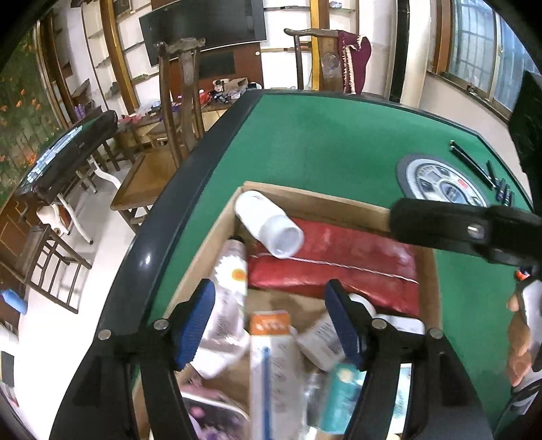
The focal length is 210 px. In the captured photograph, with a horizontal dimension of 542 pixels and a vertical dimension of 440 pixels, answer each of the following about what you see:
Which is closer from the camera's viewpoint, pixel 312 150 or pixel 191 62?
pixel 312 150

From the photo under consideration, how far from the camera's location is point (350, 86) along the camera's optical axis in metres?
0.916

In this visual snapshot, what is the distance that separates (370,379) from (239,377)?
0.422 feet

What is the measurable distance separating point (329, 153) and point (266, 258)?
0.225m

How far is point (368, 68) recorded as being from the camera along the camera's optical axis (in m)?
1.527

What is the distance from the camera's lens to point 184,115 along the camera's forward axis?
0.634m

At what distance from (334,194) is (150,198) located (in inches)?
28.30

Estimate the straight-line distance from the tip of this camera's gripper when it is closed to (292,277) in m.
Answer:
0.038

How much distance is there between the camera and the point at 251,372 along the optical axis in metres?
0.117

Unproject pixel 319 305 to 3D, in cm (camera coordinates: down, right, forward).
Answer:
(6.8, 4.3, 16.9)

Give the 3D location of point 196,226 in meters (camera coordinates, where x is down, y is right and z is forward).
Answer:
(-0.002, -0.089, 0.239)

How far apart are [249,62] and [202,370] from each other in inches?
91.09

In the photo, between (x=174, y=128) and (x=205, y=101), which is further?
(x=205, y=101)

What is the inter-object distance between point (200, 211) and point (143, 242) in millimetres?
85

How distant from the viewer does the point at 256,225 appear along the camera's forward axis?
170 millimetres

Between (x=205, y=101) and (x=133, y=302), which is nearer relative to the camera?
(x=133, y=302)

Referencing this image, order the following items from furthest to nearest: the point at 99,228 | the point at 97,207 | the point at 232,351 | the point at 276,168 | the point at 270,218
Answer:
the point at 97,207 → the point at 99,228 → the point at 276,168 → the point at 270,218 → the point at 232,351

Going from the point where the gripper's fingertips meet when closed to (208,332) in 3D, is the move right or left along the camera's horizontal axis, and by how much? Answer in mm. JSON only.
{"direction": "left", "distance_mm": 45}

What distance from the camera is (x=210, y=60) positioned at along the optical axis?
156.4 centimetres

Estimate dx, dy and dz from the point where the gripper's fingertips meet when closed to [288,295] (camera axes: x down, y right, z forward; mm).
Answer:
(25, 16, 48)

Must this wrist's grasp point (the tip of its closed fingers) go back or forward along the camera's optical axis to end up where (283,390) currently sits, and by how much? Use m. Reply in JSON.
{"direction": "back", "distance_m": 0.025}

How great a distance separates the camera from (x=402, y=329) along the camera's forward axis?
12.0cm

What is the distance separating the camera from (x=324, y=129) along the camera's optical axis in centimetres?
37.0

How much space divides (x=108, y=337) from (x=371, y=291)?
17.0 centimetres

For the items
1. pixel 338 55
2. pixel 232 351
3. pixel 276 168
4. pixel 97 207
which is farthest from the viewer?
pixel 97 207

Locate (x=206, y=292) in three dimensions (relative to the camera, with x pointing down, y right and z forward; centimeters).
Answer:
(3.3, -3.3, 10.0)

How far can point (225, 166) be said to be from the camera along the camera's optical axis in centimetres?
31.0
